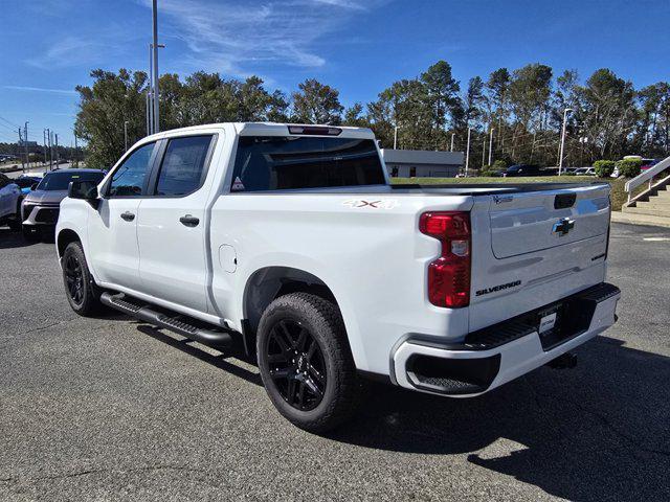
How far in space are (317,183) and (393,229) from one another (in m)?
1.89

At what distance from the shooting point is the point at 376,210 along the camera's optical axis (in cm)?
281

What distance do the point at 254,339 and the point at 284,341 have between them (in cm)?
52

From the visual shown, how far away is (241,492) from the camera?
2799mm

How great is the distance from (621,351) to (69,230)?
5803mm

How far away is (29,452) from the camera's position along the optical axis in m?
3.17

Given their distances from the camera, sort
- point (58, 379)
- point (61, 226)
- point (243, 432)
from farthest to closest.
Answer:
point (61, 226)
point (58, 379)
point (243, 432)

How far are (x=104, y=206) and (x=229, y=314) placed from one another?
7.14ft

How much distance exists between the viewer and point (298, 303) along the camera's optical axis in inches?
128

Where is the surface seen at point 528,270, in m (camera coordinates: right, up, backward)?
(1.08, -0.11, -3.02)

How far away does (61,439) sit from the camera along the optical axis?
333 cm

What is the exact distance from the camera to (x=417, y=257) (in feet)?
8.75

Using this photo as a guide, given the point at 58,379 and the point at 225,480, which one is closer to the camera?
the point at 225,480

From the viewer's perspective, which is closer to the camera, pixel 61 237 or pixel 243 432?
pixel 243 432

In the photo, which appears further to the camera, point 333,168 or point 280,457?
point 333,168

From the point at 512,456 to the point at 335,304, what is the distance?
1.36 metres

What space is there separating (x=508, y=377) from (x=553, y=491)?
2.11 ft

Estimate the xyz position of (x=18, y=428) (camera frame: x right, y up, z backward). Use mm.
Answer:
(-2038, -1142, -3469)

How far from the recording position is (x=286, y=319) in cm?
336

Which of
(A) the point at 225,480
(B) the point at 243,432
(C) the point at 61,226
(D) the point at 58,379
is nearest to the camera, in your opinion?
(A) the point at 225,480

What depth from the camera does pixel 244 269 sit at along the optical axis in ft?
11.8

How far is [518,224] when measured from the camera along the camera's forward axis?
2.88 meters

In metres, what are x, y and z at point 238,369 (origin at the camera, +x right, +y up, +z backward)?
(-0.81, -0.99, -4.51)
